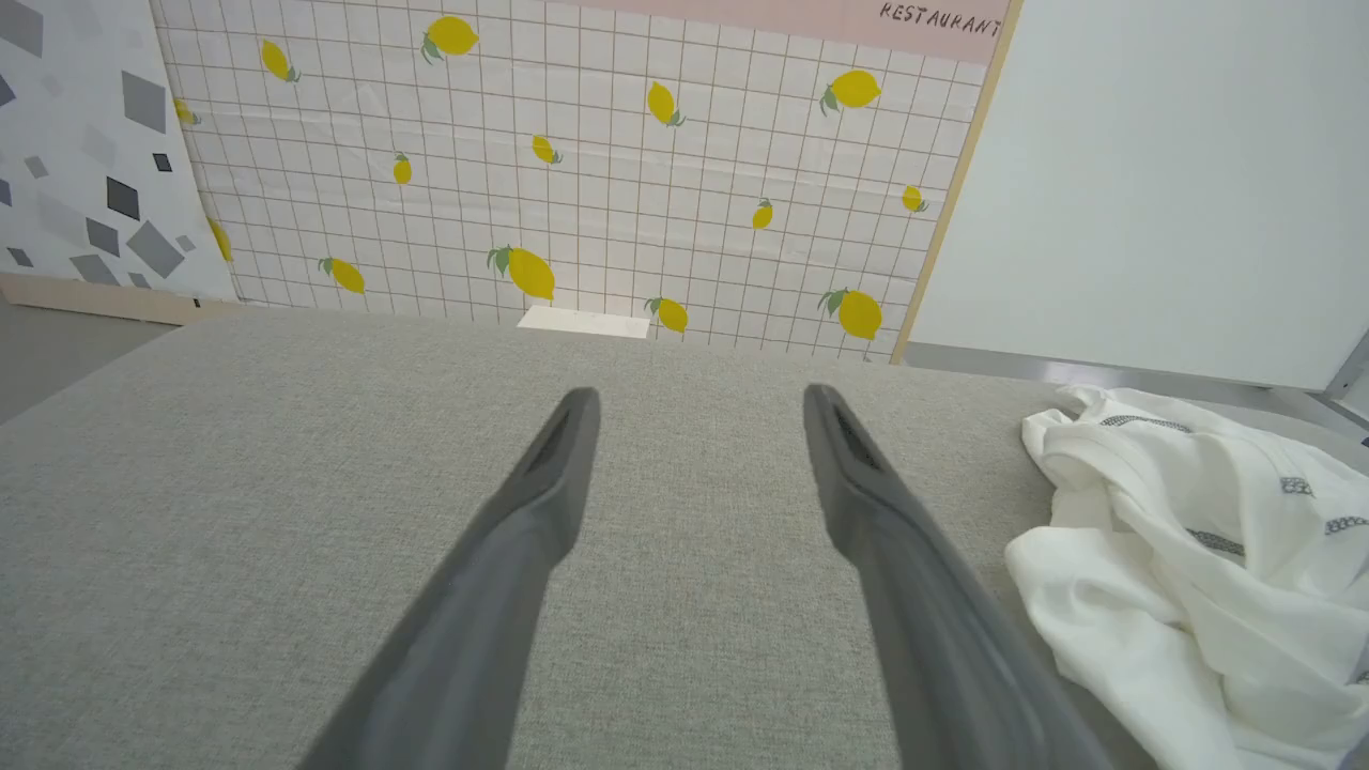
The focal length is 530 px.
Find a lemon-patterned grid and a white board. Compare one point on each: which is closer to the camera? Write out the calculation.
Lemon-patterned grid: at (634, 210), depth ≈ 88.6 cm
White board: at (1157, 244), depth ≈ 102.4 cm
Compare the depths: 88.6 < 102.4
Answer: lemon-patterned grid
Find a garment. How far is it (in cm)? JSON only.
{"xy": [1190, 579], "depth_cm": 20.0}
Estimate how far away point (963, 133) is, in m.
0.80
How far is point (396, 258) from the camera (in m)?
0.95
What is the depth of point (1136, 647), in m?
0.20
